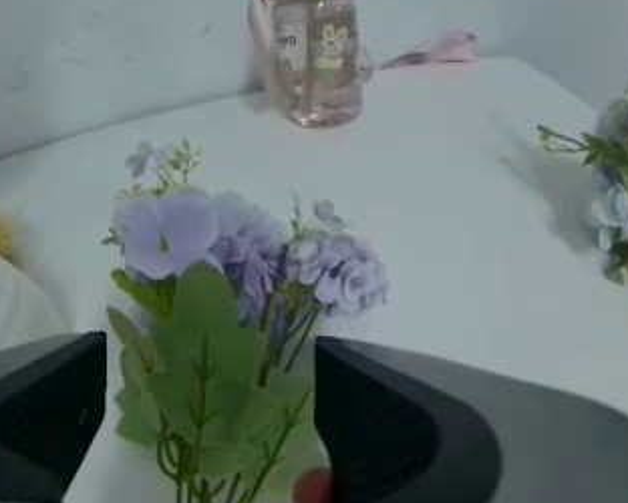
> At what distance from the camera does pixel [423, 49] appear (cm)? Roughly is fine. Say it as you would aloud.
Thirty-eight centimetres
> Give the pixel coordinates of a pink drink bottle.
[306, 33]
